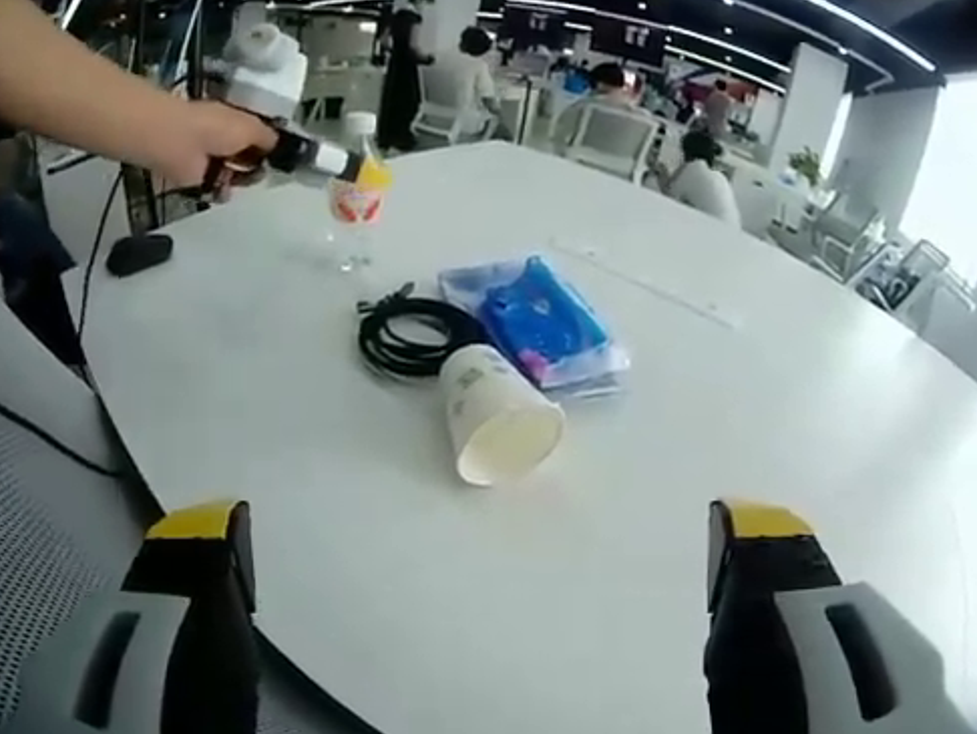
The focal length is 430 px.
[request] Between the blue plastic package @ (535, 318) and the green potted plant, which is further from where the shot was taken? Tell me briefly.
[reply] Farther: the green potted plant
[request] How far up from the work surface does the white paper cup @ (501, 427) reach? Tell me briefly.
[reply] I'd say 6.6 centimeters.
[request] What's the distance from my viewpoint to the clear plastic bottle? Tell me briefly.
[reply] About 40.5 centimeters.
